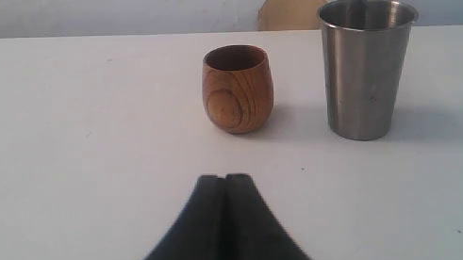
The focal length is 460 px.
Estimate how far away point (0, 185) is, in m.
0.42
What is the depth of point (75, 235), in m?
0.36
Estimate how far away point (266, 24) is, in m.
0.76
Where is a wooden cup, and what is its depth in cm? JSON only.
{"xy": [239, 89], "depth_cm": 43.0}
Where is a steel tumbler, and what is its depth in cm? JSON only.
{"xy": [366, 70], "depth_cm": 39.8}
